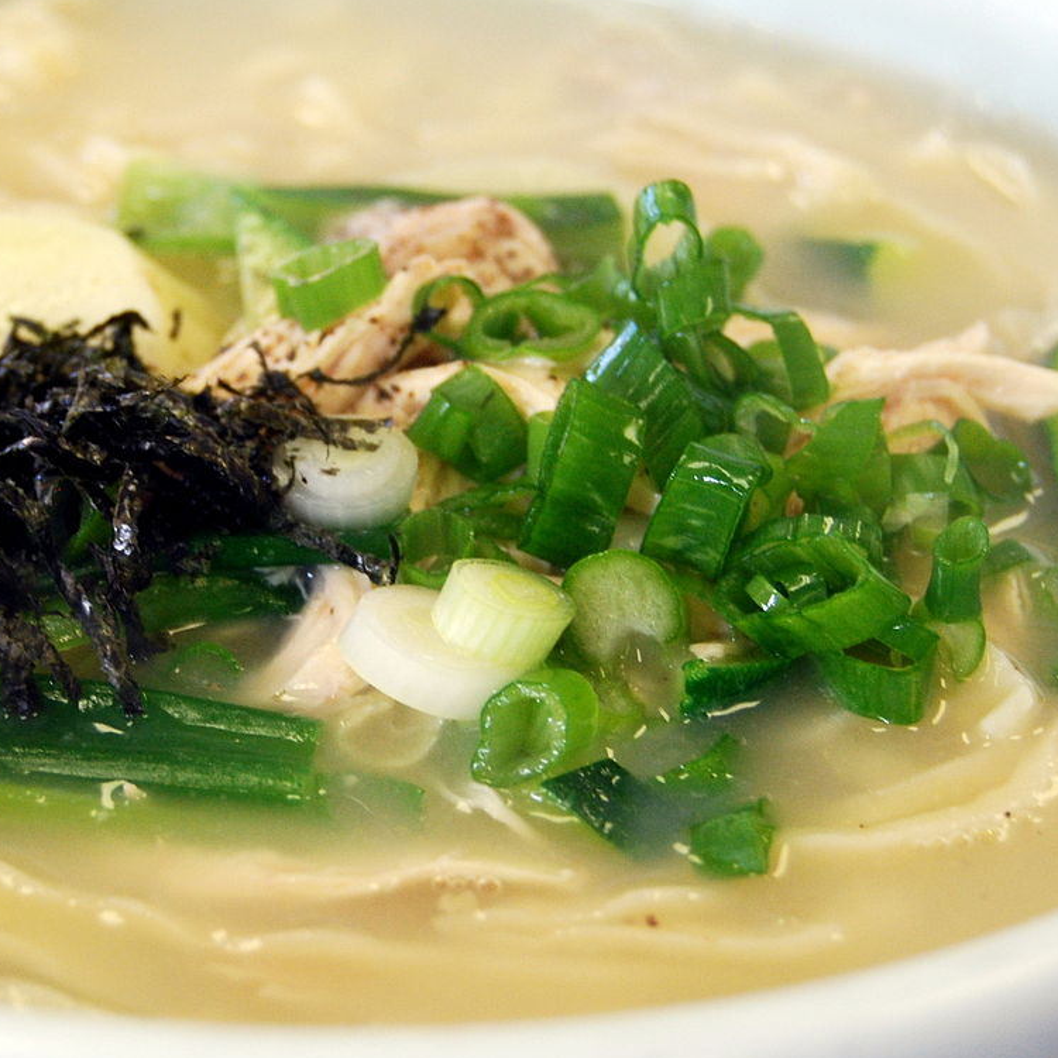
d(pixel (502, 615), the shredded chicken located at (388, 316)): 4.8 cm.
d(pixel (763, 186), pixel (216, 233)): 6.2 cm.
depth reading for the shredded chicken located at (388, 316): 28.7 cm.
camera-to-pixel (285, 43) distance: 36.0 cm.
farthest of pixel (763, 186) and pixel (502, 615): Pixel (763, 186).
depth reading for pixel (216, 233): 31.7 cm.
